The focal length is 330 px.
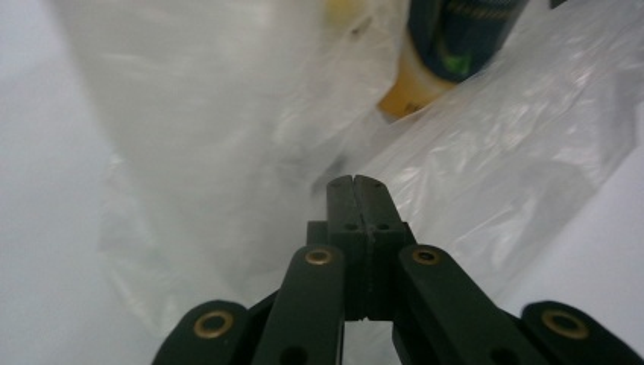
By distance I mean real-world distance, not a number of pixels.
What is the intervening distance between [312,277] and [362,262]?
1.8 cm

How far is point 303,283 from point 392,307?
0.026 meters

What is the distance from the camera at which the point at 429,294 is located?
59mm

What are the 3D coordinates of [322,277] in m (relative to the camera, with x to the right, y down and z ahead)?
(0.000, 0.018, 0.064)

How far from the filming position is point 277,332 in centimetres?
5.1

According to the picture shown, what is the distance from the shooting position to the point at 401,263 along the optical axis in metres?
0.069

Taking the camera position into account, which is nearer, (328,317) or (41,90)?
(328,317)

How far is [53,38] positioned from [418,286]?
20.8cm

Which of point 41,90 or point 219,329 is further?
point 41,90

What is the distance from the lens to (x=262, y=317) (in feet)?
0.206

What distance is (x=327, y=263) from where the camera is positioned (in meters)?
0.068

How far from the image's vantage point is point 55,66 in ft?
0.514

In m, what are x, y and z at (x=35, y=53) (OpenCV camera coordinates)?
(-0.139, -0.062, 0.159)

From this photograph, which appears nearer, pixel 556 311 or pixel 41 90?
pixel 556 311

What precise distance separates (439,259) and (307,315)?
32mm

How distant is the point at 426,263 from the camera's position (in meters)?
0.068

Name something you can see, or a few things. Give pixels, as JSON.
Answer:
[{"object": "bottle", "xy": [447, 46]}]

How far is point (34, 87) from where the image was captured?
0.486 ft
